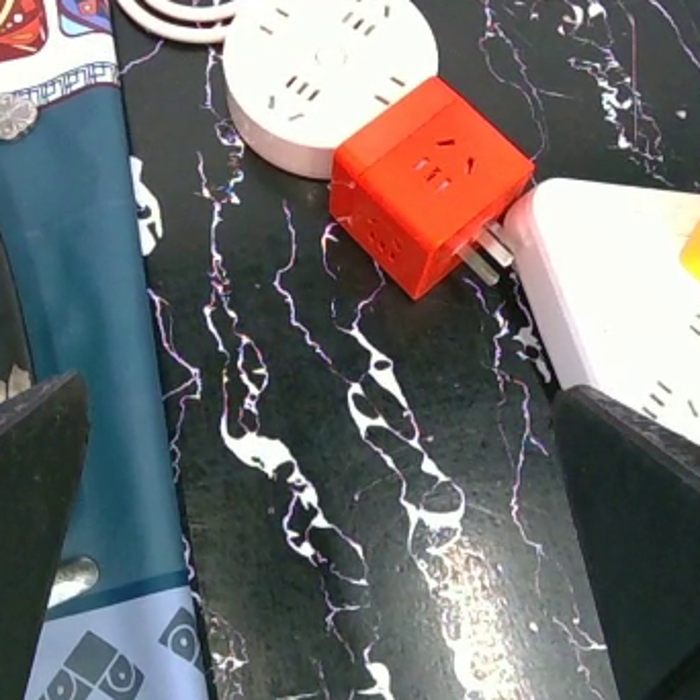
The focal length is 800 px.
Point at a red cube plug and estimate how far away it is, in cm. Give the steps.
Pixel: (426, 172)
Opposite edges: (361, 243), (485, 119)
Apparent size = √((485 - 361)² + (243 - 119)²) = 175 px
Actual size ≈ 7.5 cm
Distance = focal length × actual size / apparent size = 800 × 7.5 / 175 = 34.3 cm
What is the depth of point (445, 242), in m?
0.309
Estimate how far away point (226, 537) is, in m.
0.321
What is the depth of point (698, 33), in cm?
41.9
